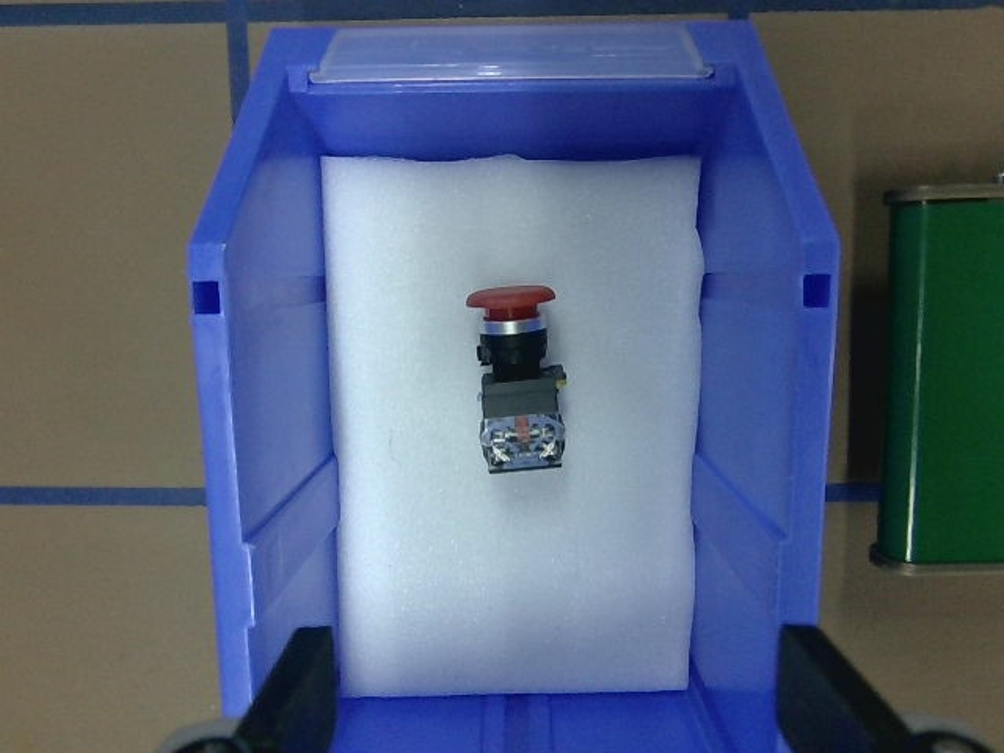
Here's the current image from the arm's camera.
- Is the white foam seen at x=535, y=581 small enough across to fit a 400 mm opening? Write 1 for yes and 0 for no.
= 1
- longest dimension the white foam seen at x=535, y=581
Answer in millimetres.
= 254
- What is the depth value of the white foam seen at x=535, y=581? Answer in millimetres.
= 351
